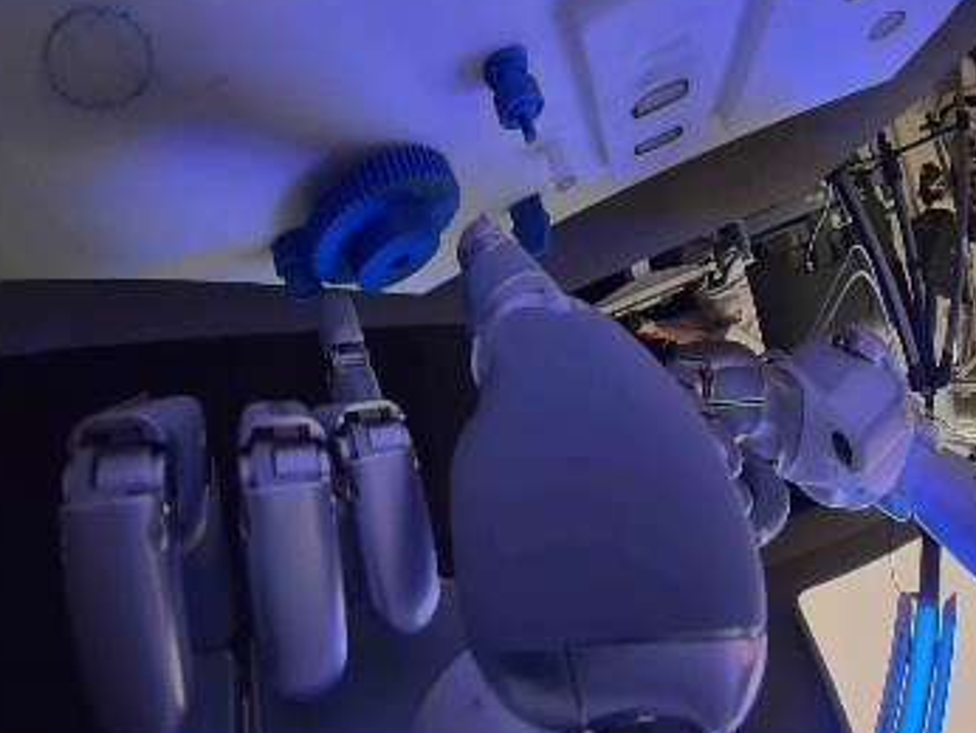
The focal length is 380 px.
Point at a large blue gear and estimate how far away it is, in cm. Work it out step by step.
Location: (376, 224)
Endpoints: (314, 266), (452, 174)
Span in the image = √((452 - 314)² + (266 - 174)²) = 166 px
Real span ≈ 5.6 cm
Distance = focal length · real span / span in the image = 380 · 5.6 / 166 = 12.8 cm
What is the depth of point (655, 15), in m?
0.077
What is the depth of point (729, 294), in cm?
126.1
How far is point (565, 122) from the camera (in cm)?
13.4
